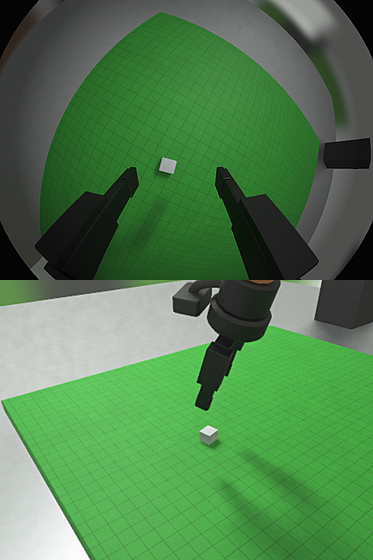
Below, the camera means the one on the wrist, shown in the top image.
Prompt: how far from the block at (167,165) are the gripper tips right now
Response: ~8.6 centimetres

